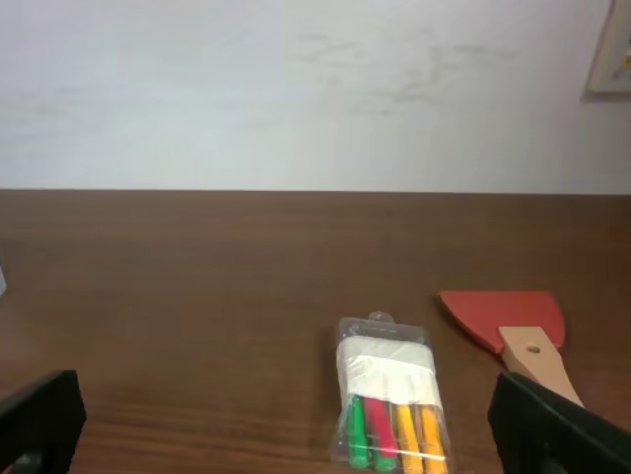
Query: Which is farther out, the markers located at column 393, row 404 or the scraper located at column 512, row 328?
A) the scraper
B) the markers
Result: A) the scraper
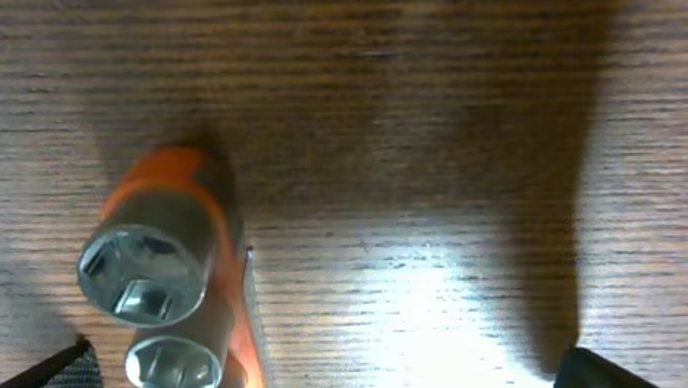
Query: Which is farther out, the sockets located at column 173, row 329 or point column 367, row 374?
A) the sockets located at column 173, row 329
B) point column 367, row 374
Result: B) point column 367, row 374
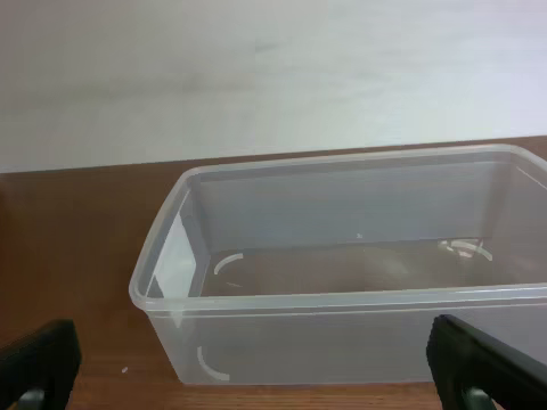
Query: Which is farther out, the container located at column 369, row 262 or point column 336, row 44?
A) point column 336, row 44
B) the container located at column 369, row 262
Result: A) point column 336, row 44
